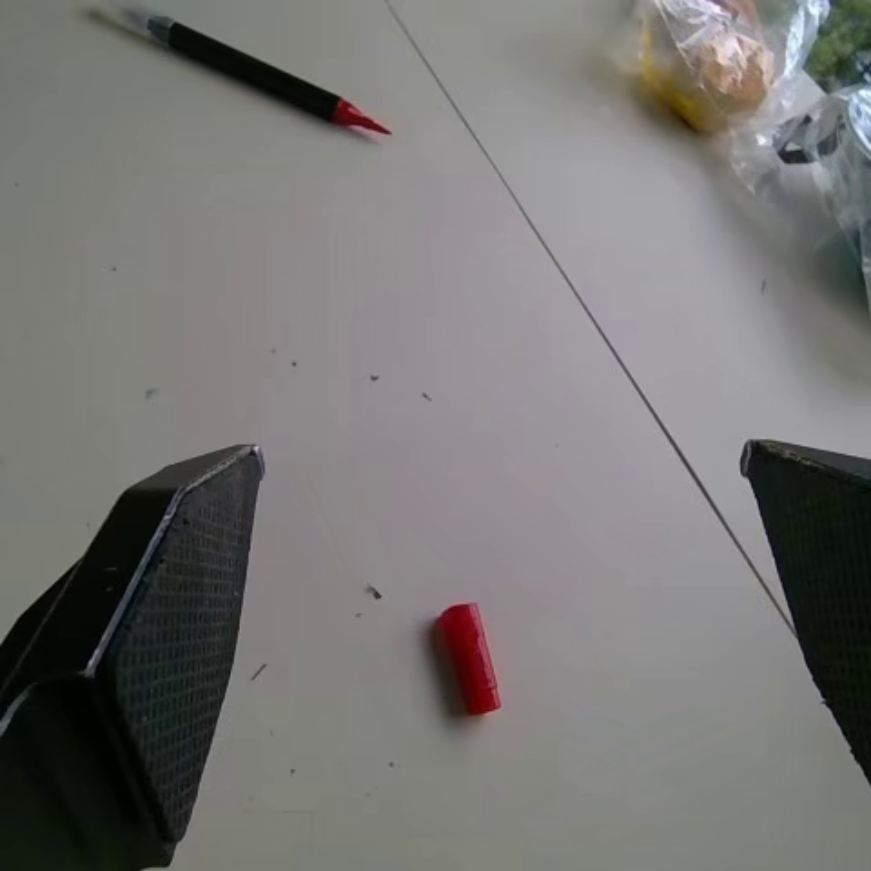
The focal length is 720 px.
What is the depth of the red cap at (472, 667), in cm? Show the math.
Physical size ~ 3.2 cm
Opposite edges: (455, 605), (484, 712)
Size in the image = sqrt((484 - 455)**2 + (712 - 605)**2) = 111 px
Depth = focal length * physical size / size in the image = 720 * 3.2 / 111 = 20.8 cm
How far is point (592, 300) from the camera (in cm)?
34.4
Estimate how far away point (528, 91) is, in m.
0.433
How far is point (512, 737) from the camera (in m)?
0.210
